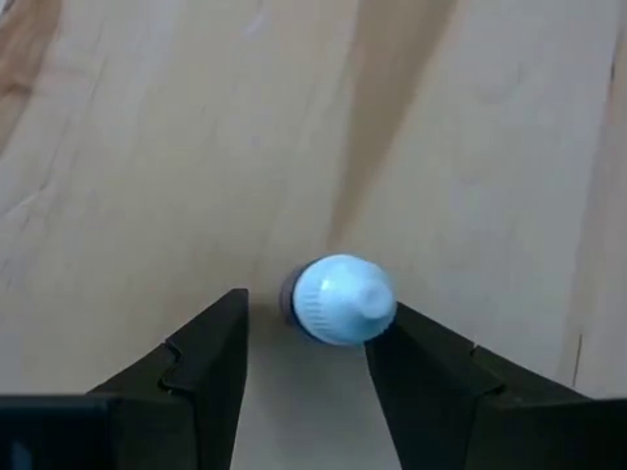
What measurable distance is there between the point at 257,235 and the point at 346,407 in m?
0.052

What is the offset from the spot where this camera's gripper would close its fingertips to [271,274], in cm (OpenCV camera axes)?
(-1.1, -0.9, 0.4)

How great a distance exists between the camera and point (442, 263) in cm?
12.4

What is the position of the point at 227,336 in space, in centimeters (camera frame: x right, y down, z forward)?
(-1.6, 1.8, 7.6)

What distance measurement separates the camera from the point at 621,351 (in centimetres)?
13.2

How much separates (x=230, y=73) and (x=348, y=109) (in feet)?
0.115

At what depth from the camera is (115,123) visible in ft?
0.364

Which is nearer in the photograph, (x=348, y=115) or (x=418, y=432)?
(x=418, y=432)

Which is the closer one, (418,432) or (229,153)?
(418,432)

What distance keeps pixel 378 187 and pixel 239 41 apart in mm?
58

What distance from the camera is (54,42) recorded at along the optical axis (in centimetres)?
11.0

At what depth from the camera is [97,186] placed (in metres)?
0.108

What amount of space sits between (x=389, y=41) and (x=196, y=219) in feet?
0.258

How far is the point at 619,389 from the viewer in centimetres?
13.0

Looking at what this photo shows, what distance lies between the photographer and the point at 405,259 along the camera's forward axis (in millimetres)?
122

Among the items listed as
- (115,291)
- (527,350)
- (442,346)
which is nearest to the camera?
(442,346)

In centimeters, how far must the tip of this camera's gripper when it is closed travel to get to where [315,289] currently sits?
2.2

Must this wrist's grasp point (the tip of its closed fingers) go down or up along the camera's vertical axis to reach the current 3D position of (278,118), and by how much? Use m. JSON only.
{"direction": "up", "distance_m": 0.053}

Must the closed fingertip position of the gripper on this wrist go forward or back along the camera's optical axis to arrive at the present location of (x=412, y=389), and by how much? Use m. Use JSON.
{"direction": "back", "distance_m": 0.029}

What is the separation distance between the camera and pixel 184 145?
4.48 inches

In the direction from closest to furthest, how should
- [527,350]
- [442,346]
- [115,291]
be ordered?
1. [442,346]
2. [115,291]
3. [527,350]

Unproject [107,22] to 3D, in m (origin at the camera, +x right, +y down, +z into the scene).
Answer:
(-0.058, -0.060, 0.114)

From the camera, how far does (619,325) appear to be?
13.3cm

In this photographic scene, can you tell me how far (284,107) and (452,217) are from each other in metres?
0.058

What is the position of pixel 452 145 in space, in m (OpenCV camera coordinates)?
(0.041, -0.026, 0.129)

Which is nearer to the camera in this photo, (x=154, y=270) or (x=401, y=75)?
(x=154, y=270)
